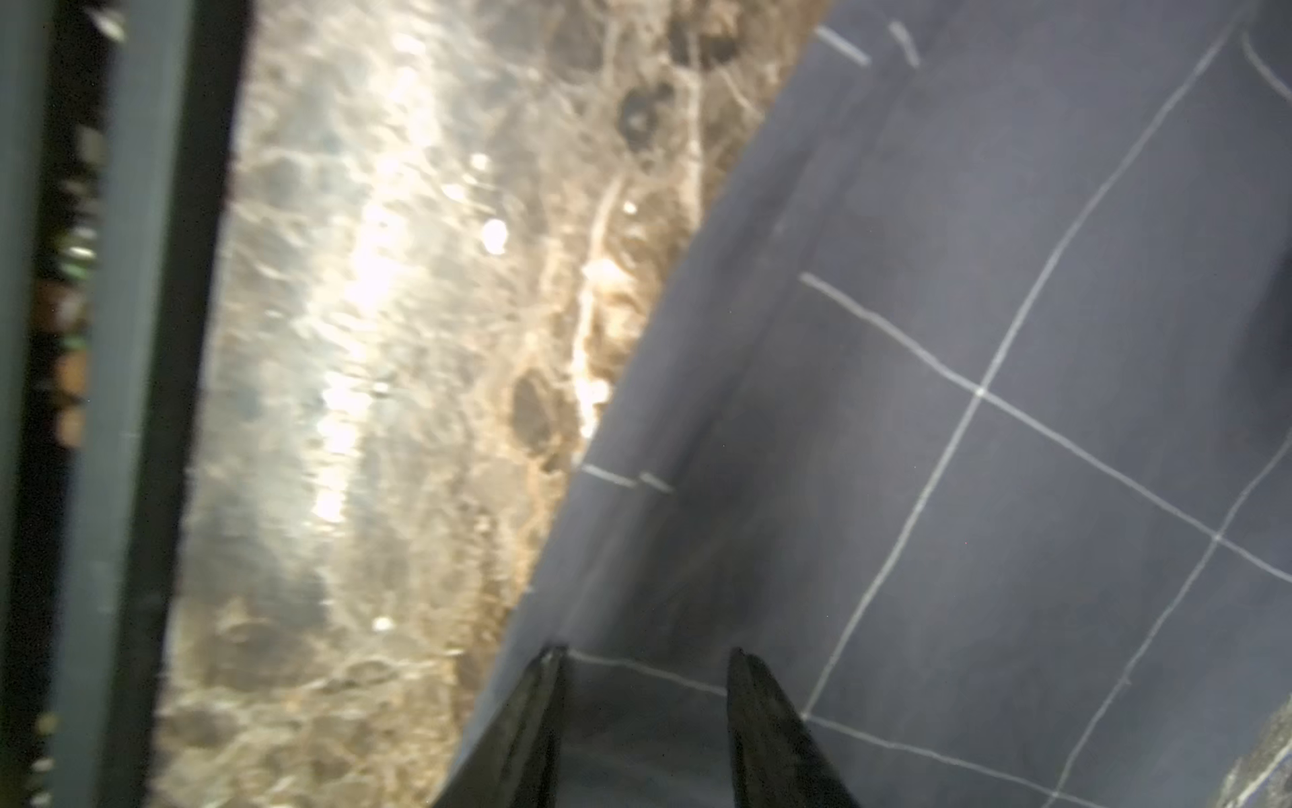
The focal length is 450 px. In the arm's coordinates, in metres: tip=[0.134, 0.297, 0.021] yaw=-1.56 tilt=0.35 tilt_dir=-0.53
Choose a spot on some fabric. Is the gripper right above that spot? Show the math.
Fabric: at (935, 475)
Going straight down, the gripper lands at: (637, 651)
Offset right in the image ≈ 0.072 m
Offset up in the image ≈ 0.034 m
Image right, in the arm's axes = (cos(yaw), sin(yaw)) = (cos(-1.56), sin(-1.56)) = (0.011, -1.000)
Image up, in the arm's axes = (-sin(yaw), cos(yaw)) = (1.000, 0.011)
Move = offset right × image right + offset up × image up = 0.072 × (0.011, -1.000) + 0.034 × (1.000, 0.011) = (0.035, -0.072) m
Target = tip + move = (0.134, 0.297) + (0.035, -0.072) = (0.169, 0.225) m
Length of the move = √(0.035² + (-0.072)²) = 0.080 m
Lined up (within 0.02 m)? 0.080 ≥ 0.02, so no
